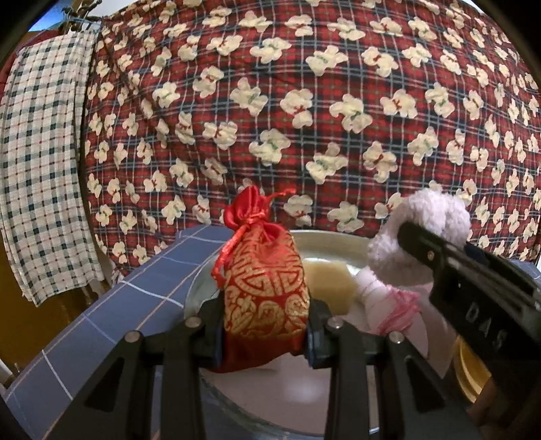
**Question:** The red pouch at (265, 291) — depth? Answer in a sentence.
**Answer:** The camera is 0.080 meters from the red pouch at (265, 291).

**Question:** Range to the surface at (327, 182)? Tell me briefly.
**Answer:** 0.369 meters or so.

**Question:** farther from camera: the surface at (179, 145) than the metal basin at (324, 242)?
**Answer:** Yes

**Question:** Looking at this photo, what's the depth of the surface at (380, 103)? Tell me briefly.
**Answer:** Roughly 0.277 meters.

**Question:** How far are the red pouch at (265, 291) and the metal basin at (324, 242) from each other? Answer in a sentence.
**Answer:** I'd say 0.243 meters.

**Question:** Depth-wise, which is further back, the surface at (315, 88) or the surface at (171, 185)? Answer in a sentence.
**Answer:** The surface at (171, 185) is the more distant one.

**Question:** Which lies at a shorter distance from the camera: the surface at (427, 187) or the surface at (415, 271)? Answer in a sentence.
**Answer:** The surface at (415, 271) is nearer the lens.

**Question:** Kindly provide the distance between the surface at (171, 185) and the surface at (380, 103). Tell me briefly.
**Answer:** About 0.522 meters apart.

